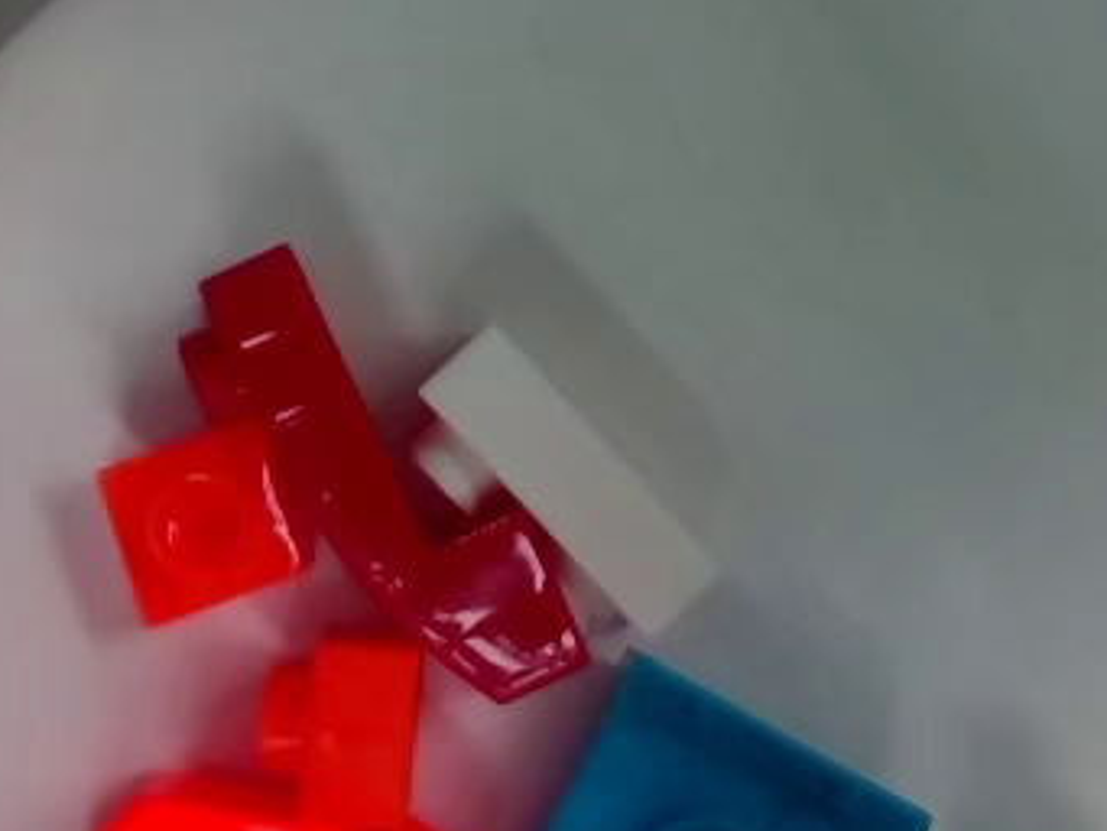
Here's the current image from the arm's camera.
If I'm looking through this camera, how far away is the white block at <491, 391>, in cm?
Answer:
~18.3 cm
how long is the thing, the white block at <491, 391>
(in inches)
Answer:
~1.2 in
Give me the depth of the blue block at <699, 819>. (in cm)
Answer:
~18.5 cm
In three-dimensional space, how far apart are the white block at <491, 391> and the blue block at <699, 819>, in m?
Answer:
~0.044 m
